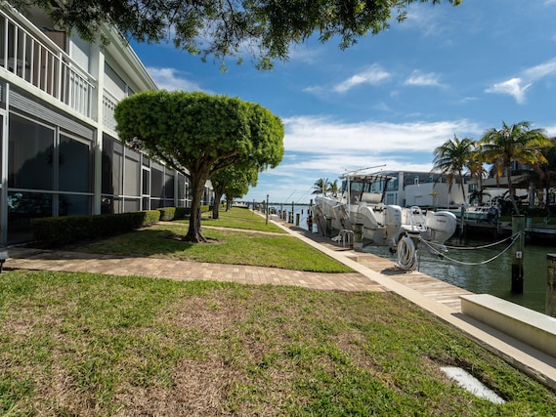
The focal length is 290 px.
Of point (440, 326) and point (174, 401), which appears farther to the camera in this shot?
point (440, 326)

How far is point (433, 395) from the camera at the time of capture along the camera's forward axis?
2.56 metres

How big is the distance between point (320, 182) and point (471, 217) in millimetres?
47693

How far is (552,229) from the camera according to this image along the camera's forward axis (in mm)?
20179

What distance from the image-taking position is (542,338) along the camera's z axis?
11.4 ft

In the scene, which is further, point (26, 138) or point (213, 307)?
point (26, 138)

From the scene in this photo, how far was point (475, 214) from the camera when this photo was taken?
27.0 m

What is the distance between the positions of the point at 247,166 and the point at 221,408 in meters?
8.41

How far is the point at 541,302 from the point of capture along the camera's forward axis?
25.4ft

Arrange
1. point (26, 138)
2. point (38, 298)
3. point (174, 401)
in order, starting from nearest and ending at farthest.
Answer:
point (174, 401) < point (38, 298) < point (26, 138)

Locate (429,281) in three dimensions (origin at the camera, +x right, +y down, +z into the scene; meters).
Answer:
(3.55, 1.72, 6.91)

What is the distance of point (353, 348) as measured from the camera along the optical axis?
3290 millimetres

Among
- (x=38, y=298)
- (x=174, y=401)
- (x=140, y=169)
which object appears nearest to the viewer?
(x=174, y=401)

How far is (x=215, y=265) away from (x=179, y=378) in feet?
14.5

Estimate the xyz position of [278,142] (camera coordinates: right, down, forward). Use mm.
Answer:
(-4, -2153, 9540)

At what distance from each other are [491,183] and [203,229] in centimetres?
3555

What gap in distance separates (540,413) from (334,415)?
5.75ft

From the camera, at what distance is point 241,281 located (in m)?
5.62

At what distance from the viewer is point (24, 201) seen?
24.2 ft

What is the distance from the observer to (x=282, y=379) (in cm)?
262

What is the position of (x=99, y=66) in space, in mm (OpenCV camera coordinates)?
(-6436, -5093, 10566)

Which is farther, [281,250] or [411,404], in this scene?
[281,250]

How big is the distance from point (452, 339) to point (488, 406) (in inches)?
54.3
